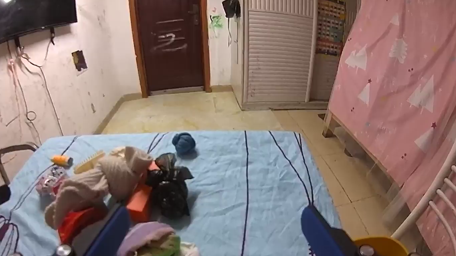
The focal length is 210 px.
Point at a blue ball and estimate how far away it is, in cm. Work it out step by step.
Position in the image: (184, 142)
Edge pixels: (179, 133), (189, 153)
Size in pixels = √((189 - 179)² + (153 - 133)²) = 22 px
Physical size ≈ 3.5 cm
Depth = focal length × physical size / size in pixels = 210 × 3.5 / 22 = 33.4 cm
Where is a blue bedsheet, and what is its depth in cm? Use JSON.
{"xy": [251, 188], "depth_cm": 26.6}
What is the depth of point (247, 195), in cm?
25.9
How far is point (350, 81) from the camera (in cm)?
121.7
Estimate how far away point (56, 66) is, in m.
1.093
